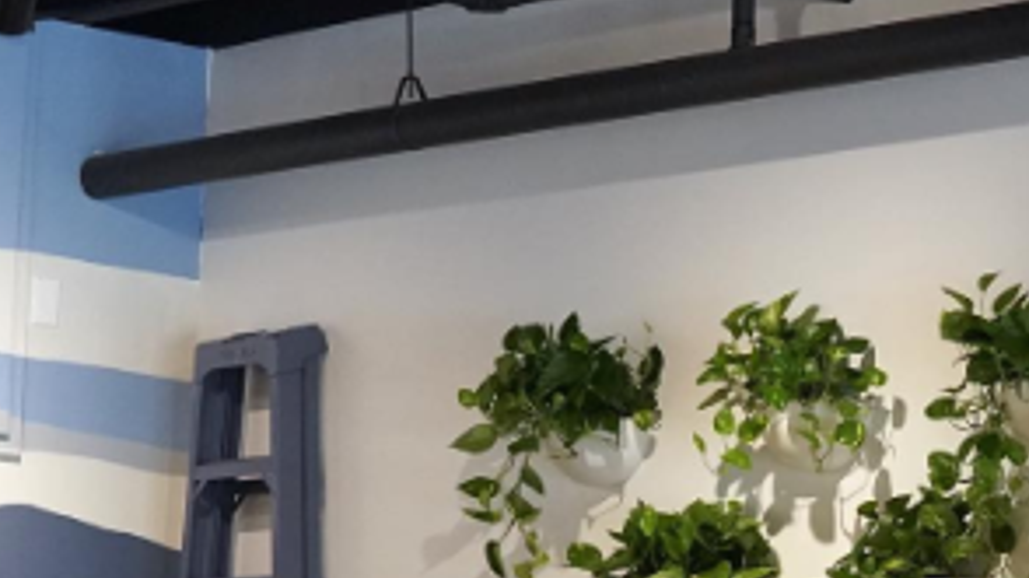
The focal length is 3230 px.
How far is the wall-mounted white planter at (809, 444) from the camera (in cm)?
711.7
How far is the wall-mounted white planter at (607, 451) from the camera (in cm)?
743.8
